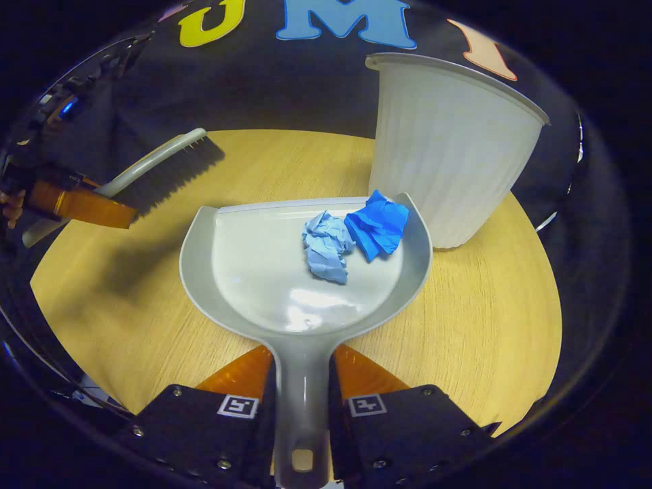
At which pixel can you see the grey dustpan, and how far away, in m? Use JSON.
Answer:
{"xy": [275, 272], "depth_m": 0.172}

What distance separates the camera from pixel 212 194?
323 mm

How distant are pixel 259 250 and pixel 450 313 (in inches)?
8.87

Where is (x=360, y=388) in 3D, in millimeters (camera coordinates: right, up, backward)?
(19, -77, -82)

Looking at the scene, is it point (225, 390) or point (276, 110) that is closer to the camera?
point (225, 390)

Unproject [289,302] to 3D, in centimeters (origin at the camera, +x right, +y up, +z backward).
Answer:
(-2.7, -5.0, -15.7)

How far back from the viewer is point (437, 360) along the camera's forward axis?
7.01 inches

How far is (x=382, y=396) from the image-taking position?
0.223 feet

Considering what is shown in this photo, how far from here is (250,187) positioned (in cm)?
33.7

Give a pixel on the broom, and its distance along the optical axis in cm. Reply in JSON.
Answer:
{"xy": [166, 173], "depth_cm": 13.8}

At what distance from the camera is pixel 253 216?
0.196m

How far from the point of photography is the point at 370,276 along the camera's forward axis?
0.167 m

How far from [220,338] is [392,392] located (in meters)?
0.182

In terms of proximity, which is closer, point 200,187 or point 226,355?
point 226,355

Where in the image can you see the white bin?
(451, 142)

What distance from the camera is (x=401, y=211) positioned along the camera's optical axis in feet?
0.563

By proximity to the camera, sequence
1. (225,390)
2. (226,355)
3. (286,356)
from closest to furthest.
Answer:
1. (225,390)
2. (286,356)
3. (226,355)

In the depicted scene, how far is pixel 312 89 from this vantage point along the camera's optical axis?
13.84 inches

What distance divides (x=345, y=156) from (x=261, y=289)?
0.365 meters

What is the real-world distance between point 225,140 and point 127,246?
389 mm
